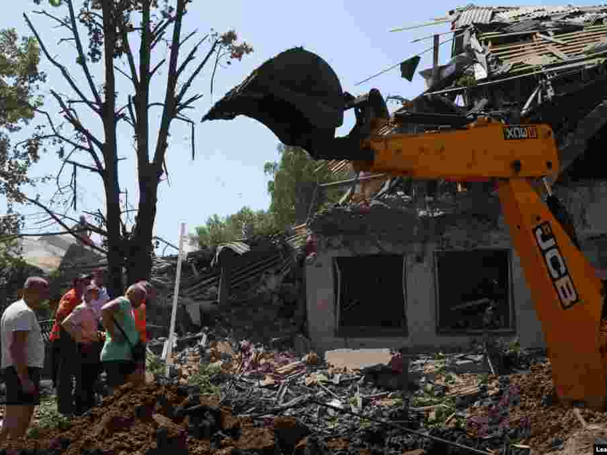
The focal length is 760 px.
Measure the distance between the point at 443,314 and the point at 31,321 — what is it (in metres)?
10.7

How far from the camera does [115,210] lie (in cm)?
1413

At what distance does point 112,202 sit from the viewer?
46.3ft

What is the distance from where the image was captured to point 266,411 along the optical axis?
31.9 feet

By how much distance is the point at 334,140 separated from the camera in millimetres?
6254

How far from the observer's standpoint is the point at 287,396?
1155cm

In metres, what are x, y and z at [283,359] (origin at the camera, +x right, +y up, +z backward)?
(-0.39, -2.60, -15.05)

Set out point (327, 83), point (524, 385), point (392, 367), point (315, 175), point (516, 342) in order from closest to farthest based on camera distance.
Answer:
point (327, 83)
point (524, 385)
point (392, 367)
point (516, 342)
point (315, 175)

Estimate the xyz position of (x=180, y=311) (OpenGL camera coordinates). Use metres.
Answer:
(-2.92, -1.98, -18.10)

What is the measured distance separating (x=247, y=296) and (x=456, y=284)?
499cm

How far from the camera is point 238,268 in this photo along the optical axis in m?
18.9

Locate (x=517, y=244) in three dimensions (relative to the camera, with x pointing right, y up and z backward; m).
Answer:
(1.99, -0.16, -7.04)

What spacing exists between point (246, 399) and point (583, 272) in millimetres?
5339

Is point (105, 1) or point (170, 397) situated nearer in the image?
point (170, 397)

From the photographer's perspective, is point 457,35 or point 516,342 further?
point 457,35

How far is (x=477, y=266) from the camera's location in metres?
16.7

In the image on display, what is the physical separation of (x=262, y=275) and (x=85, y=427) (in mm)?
11695

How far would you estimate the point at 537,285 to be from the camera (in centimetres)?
691

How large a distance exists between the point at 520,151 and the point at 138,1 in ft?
31.4

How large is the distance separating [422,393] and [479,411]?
226 centimetres

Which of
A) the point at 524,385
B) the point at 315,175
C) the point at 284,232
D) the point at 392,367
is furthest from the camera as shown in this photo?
the point at 315,175

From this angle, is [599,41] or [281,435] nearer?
[281,435]

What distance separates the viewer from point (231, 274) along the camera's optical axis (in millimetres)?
18878
